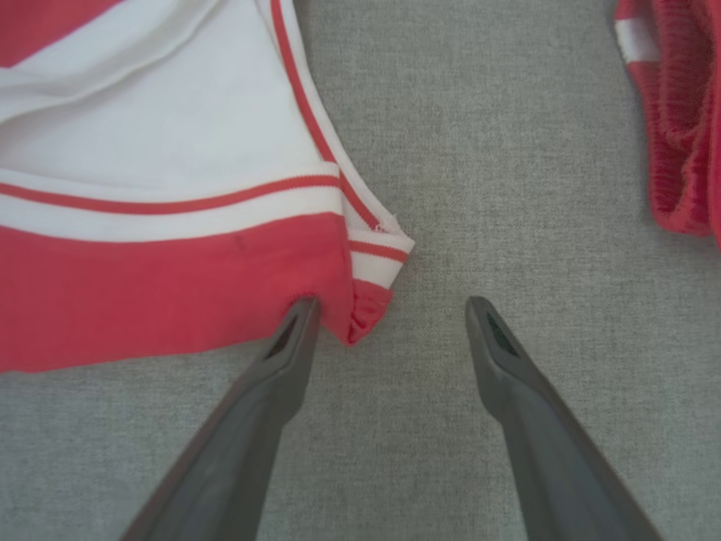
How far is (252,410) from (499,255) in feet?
0.301

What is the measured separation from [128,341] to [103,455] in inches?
1.51

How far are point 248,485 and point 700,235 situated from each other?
149 mm

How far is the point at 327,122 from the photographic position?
0.131 m

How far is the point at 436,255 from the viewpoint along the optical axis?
0.411 ft

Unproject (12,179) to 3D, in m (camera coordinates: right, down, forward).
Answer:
(-0.112, -0.029, 0.131)

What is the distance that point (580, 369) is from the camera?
116 millimetres

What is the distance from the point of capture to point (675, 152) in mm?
116

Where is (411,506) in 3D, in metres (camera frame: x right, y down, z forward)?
(0.017, 0.078, 0.115)

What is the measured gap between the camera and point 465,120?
13.3 centimetres

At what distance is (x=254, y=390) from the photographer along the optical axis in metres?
0.078

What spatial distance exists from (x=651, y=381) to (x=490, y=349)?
7.8 centimetres

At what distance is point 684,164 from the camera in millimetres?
113

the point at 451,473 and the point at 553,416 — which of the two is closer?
the point at 553,416

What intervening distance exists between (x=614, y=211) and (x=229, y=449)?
13.9cm

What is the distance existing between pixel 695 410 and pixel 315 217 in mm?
146

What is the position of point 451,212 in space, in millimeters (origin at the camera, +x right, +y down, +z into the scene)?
(32, -20, 127)

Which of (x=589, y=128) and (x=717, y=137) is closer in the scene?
(x=717, y=137)

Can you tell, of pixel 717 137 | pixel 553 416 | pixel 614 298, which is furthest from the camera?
pixel 614 298

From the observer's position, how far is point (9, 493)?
12.5cm

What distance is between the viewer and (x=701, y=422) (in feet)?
0.363

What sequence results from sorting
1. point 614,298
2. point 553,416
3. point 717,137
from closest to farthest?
1. point 553,416
2. point 717,137
3. point 614,298
